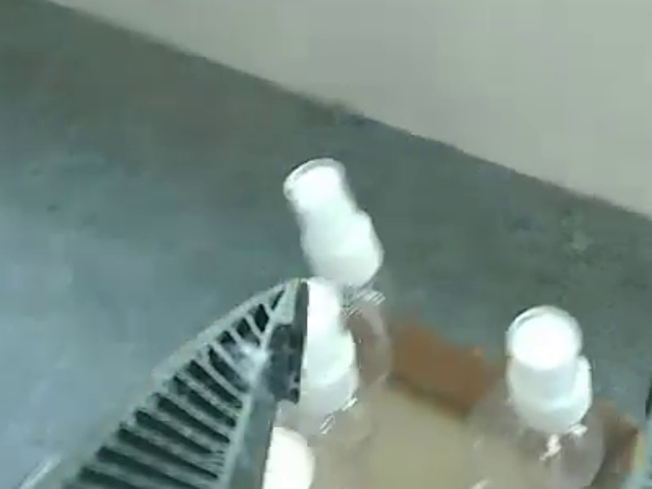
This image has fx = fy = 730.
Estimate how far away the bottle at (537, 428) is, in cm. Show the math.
Real span ≈ 4.4 cm
Edge pixels: (468, 421), (604, 435)
Apparent span = √((604 - 468)² + (435 - 421)²) = 137 px
Depth = focal length · real span / apparent span = 730 · 4.4 / 137 = 23.4 cm
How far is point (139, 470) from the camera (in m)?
0.086
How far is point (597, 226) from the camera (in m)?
0.410
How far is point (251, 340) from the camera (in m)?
0.108
